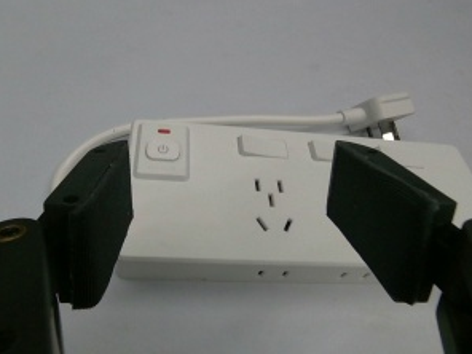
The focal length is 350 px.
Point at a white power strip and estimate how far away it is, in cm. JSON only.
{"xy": [232, 224], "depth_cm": 17.2}
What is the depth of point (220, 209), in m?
0.17
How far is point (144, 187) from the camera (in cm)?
17.7
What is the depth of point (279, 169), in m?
0.20
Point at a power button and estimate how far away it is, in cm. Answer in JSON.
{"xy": [161, 149], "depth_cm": 18.9}
